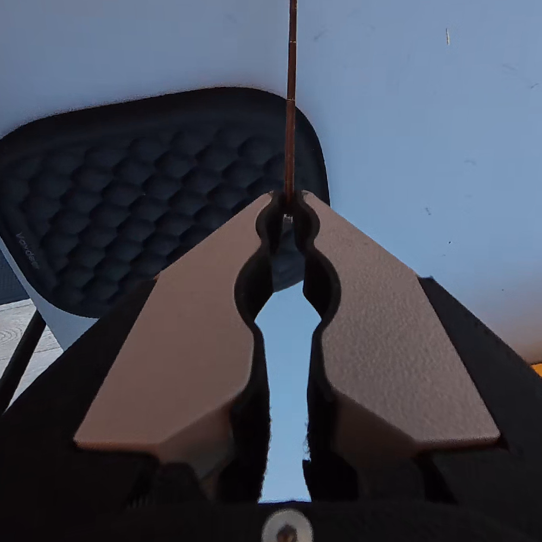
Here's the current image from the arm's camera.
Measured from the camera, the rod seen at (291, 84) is 18.9 cm away.
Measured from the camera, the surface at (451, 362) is 7.6 cm away.
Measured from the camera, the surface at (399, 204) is 26.0 cm away.
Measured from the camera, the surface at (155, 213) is 24.1 cm away.
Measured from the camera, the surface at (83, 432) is 7.0 cm away.
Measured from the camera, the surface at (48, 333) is 131.3 cm away.
